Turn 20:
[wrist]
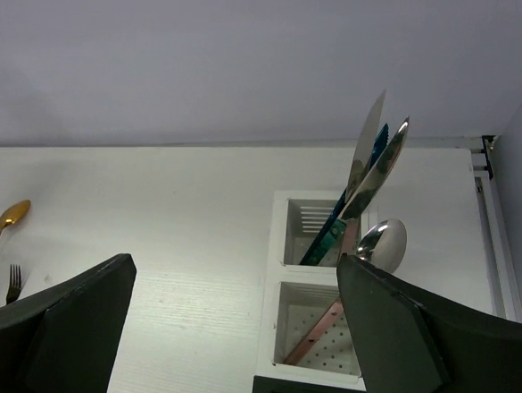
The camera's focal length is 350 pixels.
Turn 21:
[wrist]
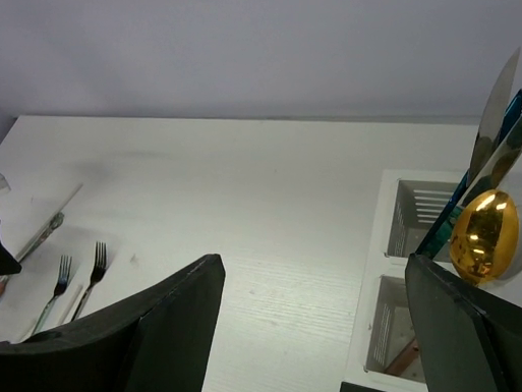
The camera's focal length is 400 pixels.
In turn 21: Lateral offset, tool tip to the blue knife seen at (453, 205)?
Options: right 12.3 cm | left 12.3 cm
right 12.3 cm
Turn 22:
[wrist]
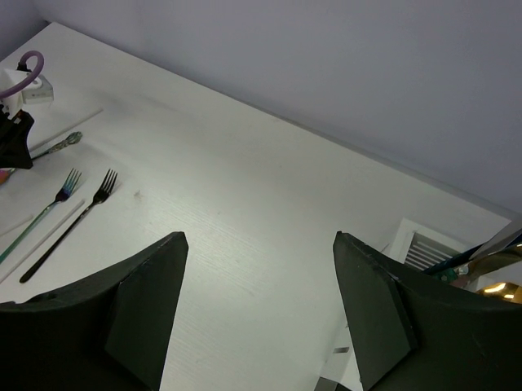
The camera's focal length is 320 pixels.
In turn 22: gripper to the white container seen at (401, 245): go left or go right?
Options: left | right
right
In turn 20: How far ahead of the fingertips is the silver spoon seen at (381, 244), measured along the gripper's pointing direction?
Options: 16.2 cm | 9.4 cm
9.4 cm
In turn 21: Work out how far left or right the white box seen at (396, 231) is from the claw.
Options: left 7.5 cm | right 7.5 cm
right 7.5 cm
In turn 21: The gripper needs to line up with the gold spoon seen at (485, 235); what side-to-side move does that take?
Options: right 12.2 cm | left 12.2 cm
right 12.2 cm
